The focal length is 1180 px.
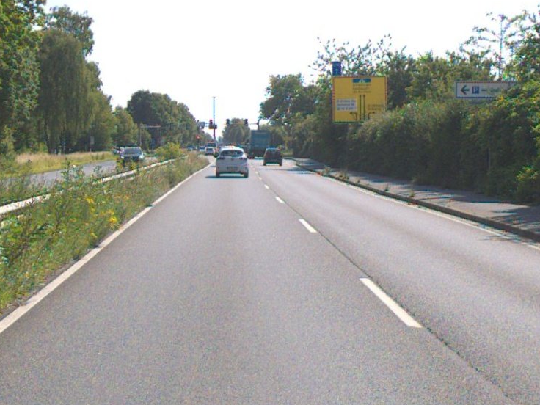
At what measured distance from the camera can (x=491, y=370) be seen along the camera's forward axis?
8.77 metres

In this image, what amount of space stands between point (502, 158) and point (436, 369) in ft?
91.1

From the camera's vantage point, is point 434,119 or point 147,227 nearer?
point 147,227

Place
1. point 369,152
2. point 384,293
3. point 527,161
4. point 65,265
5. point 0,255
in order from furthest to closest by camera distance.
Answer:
point 369,152 > point 527,161 > point 65,265 > point 384,293 > point 0,255

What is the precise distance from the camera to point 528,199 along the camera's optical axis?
31787mm

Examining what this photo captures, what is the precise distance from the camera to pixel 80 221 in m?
18.1

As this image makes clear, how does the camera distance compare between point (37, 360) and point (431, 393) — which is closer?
point (431, 393)

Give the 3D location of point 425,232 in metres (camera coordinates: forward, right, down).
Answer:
(23.42, 3.07, 0.56)

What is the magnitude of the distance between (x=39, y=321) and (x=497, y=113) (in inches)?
1071

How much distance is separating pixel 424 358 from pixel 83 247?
28.9ft

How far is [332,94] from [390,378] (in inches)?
2801

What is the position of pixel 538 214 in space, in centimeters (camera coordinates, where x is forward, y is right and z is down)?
(2721, 614, 26)

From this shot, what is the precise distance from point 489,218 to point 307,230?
18.5ft

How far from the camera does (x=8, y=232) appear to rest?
44.8ft

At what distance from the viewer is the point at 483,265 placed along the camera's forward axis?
1693 centimetres

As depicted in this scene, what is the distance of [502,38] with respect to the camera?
4292 centimetres

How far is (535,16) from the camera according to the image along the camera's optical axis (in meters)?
39.0

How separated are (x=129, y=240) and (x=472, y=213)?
11.1 metres

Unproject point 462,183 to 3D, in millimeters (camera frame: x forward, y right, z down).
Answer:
(41902, 6799, -655)

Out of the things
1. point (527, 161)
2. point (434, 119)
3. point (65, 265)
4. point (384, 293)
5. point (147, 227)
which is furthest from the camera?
point (434, 119)

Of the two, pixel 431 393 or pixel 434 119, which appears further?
pixel 434 119

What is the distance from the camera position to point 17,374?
324 inches

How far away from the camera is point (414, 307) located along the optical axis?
1204 cm
